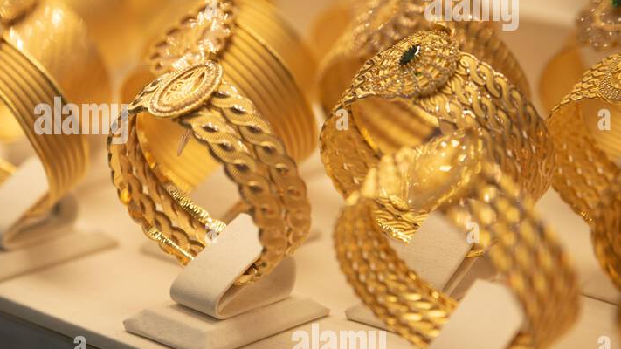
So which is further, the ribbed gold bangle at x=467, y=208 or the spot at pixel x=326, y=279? spot at pixel x=326, y=279
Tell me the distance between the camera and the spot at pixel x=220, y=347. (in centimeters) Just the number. 59.5
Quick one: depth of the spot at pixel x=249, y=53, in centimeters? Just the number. 65.8
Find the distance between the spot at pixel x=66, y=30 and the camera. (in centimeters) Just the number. 68.4
